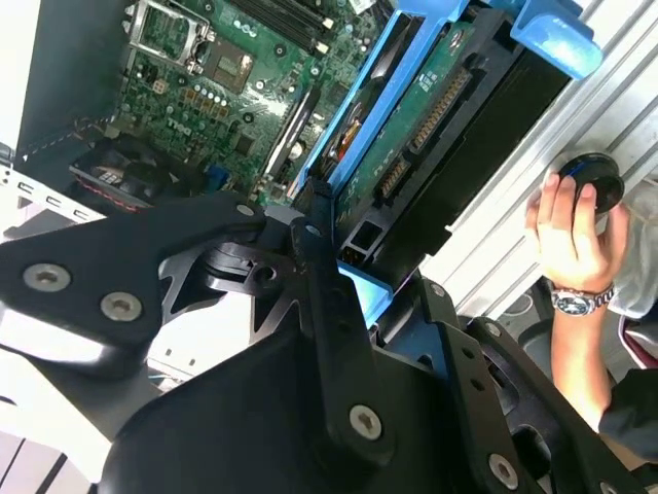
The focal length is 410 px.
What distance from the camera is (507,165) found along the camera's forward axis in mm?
457

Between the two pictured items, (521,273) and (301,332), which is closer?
(301,332)

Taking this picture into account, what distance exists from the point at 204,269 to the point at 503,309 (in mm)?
536

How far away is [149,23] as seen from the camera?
0.374 m

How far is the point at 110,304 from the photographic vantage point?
2.63 inches

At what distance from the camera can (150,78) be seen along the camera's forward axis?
16.09 inches

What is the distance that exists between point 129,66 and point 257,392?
435mm

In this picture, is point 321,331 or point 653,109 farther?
point 653,109

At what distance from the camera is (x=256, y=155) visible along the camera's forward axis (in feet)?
1.468

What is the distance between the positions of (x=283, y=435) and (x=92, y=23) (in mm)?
376

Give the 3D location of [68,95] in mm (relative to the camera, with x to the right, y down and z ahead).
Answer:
(-217, -126, 339)

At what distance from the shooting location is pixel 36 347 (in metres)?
0.061

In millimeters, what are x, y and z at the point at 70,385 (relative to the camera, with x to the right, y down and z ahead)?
(-39, 21, 61)

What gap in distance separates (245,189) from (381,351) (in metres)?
0.400

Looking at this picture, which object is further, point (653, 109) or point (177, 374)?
point (177, 374)

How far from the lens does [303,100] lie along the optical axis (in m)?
0.350

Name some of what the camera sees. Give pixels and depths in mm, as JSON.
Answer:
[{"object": "disk", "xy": [416, 117], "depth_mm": 117}]

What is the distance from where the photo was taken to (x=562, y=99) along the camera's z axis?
418 mm
